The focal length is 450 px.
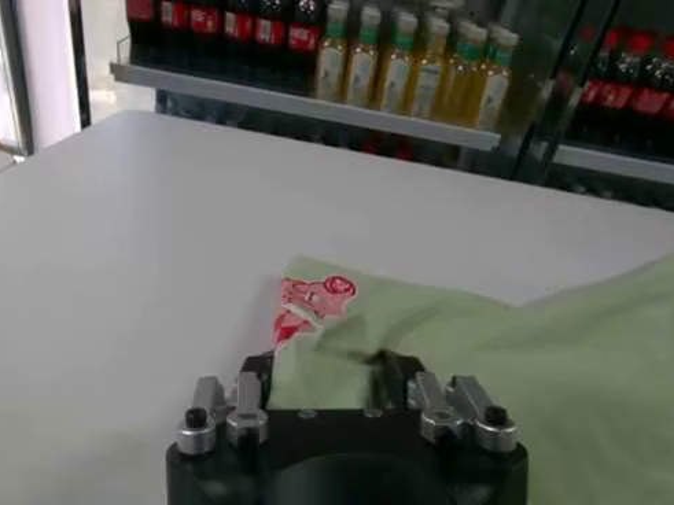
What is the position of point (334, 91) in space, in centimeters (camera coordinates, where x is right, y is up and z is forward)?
(-0.9, 35.8, 101.4)

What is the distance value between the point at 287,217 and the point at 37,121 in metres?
1.84

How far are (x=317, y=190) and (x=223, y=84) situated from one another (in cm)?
67.9

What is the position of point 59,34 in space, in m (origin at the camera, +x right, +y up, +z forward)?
(-1.003, 0.786, 1.564)

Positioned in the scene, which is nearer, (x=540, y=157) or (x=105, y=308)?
(x=105, y=308)

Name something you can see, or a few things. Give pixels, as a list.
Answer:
- shirt (552, 357)

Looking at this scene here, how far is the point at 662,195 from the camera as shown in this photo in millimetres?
1321

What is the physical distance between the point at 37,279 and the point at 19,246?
4.0 cm

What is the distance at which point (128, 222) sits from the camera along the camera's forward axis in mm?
325

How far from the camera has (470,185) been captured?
504 mm

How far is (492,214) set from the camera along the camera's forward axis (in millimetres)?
453

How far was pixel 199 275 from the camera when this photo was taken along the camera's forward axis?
0.29m

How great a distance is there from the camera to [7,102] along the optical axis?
168.8 cm

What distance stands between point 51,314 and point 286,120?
1116 mm

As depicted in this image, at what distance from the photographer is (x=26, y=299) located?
0.24 metres

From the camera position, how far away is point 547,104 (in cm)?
91.1

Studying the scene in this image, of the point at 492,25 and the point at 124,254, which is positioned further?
the point at 492,25

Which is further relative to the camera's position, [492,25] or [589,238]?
[492,25]
